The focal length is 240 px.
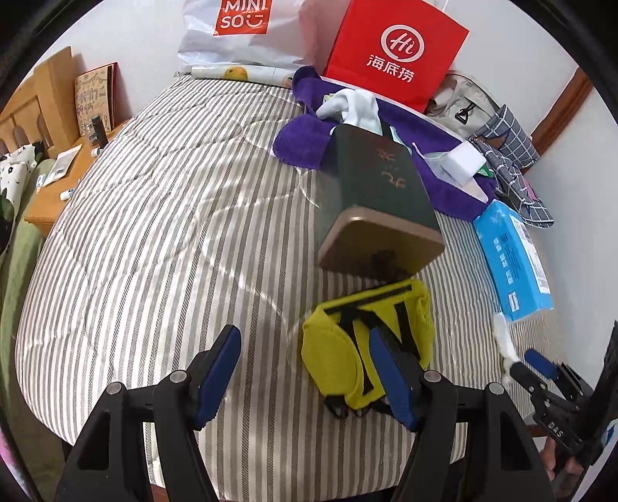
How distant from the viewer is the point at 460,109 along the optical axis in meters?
0.35

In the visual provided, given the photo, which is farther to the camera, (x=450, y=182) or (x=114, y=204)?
(x=450, y=182)

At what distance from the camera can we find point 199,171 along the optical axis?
0.638ft

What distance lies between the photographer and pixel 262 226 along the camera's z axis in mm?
185

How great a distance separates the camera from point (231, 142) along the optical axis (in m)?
0.23

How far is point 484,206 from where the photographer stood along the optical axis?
0.25 meters

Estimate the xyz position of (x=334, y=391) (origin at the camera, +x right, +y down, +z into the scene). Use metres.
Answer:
(0.018, 0.074, 0.130)

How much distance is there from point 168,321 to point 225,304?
0.04 m

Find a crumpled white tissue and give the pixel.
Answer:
(506,340)

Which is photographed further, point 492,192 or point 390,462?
point 492,192

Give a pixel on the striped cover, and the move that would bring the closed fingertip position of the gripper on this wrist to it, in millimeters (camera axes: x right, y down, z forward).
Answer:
(174,231), offset (-102, -64, 32)

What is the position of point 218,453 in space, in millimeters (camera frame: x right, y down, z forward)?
(-53, 114, 106)

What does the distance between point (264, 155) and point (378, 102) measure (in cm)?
25.3

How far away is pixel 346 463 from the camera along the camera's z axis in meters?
0.12

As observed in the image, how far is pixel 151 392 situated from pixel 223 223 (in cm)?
13.8

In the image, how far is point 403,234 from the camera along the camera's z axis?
135 millimetres

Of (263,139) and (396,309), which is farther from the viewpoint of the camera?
(263,139)

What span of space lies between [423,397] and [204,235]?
6.71 inches

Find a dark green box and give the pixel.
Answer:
(370, 201)

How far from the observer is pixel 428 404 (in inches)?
2.43
